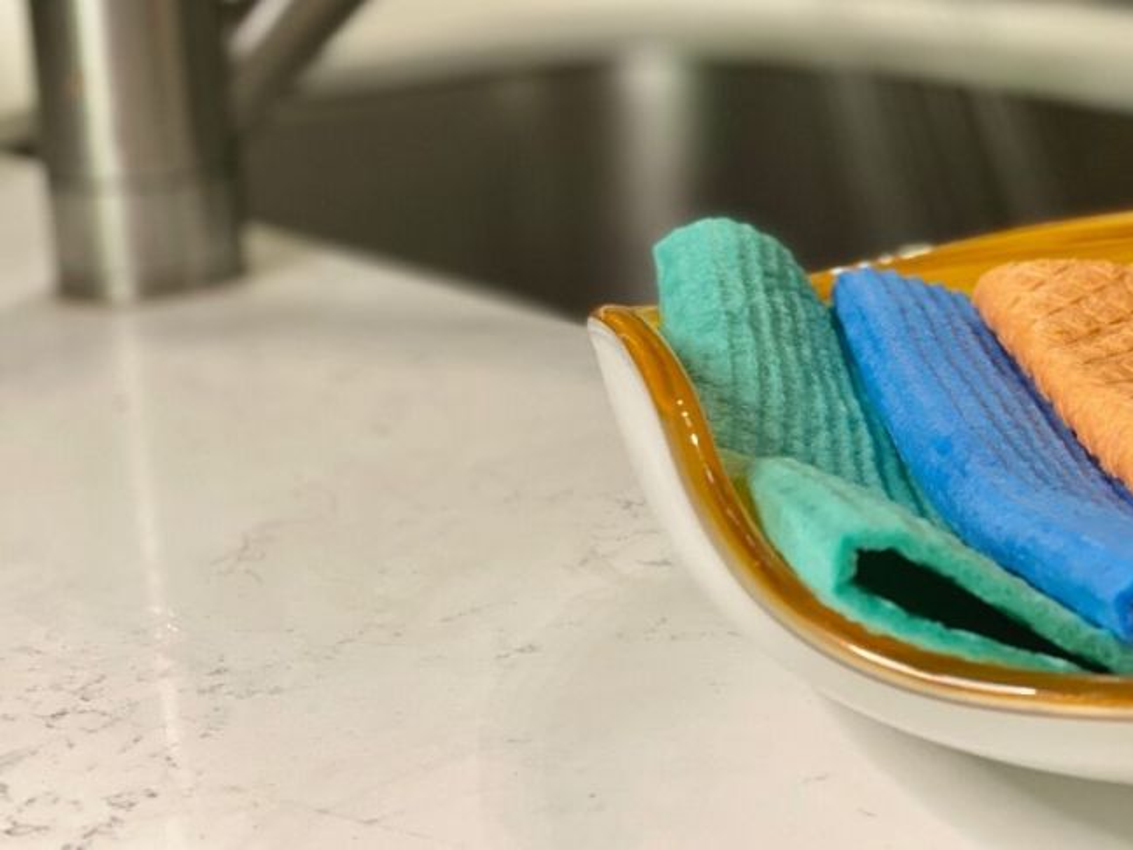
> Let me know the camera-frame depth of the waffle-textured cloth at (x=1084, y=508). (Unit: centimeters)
51.4
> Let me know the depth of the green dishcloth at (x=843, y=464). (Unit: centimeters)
54.8
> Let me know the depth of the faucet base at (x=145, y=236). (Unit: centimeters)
86.3
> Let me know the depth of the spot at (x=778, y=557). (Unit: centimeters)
49.9
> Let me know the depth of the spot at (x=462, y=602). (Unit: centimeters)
62.1
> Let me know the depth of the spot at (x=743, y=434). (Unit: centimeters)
54.4
